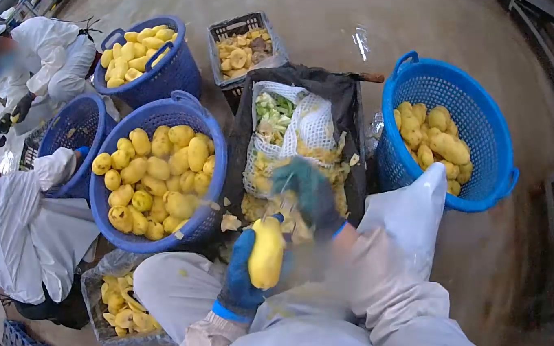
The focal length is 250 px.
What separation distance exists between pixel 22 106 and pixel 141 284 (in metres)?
1.082

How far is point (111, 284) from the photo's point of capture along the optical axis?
0.700 metres

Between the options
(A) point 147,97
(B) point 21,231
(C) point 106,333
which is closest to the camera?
(B) point 21,231

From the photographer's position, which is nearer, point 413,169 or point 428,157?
point 413,169

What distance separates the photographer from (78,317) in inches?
27.29

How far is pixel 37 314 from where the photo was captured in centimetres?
50.5

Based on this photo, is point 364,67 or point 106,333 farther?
point 364,67

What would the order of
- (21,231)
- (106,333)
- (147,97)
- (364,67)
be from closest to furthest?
1. (21,231)
2. (106,333)
3. (147,97)
4. (364,67)

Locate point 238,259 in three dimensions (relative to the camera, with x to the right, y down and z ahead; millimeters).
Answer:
(-54, 128, 355)

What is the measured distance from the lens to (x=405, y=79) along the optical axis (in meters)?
0.652

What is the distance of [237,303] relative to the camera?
0.348 m

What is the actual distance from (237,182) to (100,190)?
0.427 m

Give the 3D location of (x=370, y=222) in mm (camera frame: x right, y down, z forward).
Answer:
(181, 92, 451)

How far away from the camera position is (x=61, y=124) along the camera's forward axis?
2.591ft

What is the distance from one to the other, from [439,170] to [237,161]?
20.61 inches

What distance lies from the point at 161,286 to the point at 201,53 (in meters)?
1.176

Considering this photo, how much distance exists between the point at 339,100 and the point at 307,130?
127 mm

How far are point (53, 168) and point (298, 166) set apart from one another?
30.94 inches

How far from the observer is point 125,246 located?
53.0cm

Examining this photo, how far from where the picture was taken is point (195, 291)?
1.413 ft

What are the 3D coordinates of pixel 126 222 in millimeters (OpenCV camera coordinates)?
(-410, 139, 593)

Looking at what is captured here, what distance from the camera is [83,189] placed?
68.4 cm
